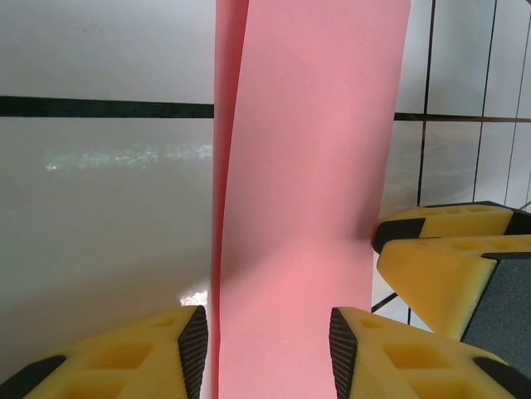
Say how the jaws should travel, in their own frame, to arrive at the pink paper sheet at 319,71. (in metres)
0.019 meters to the right, 0.062 meters up and 0.060 meters forward, relative to the hand.
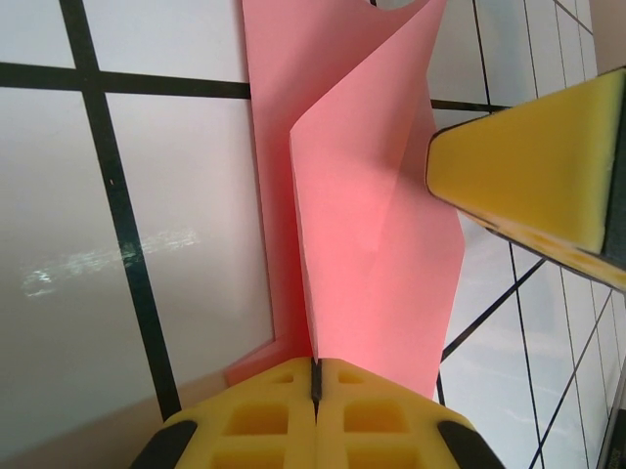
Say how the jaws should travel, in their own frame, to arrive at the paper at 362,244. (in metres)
0.014 meters to the right, 0.018 meters up and 0.035 meters forward, relative to the hand.
